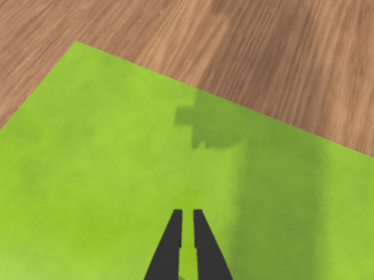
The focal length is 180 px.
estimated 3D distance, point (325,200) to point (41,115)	12.0 inches.
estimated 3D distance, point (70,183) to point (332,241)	9.8 inches.
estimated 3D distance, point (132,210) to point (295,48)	10.6 inches.
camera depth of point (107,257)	6.0 inches.
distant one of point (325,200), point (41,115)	Point (41,115).
